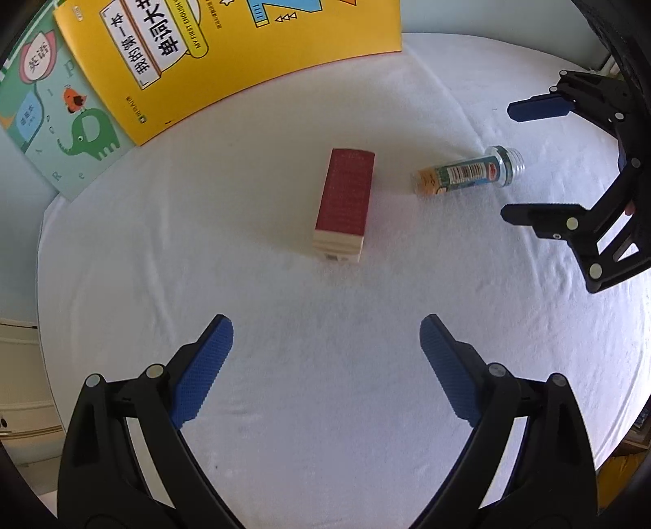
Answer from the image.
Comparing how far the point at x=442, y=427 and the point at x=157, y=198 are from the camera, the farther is the point at x=157, y=198.
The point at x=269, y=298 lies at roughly 6 inches from the camera.
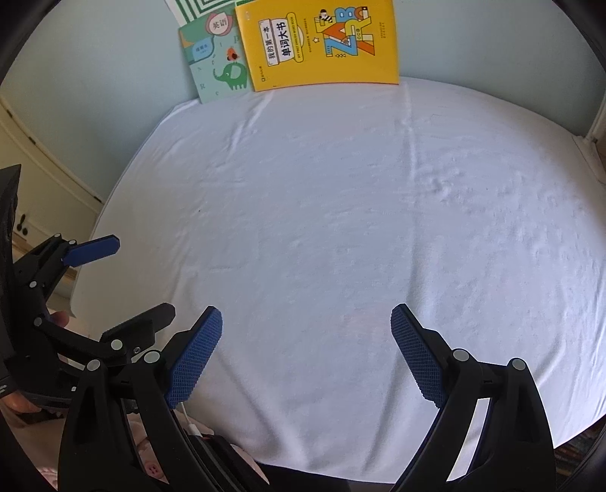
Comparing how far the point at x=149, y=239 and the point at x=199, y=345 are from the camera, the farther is the point at x=149, y=239.
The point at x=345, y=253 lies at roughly 10 inches from the camera.
